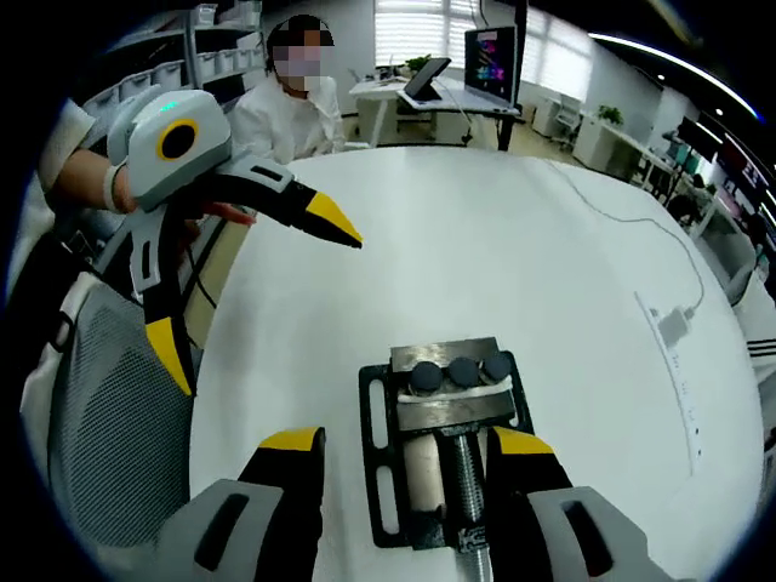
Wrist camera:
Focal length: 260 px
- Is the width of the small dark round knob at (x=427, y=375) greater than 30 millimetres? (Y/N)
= N
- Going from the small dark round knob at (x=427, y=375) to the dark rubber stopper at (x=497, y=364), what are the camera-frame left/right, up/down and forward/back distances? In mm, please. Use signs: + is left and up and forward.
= -44, +5, +1
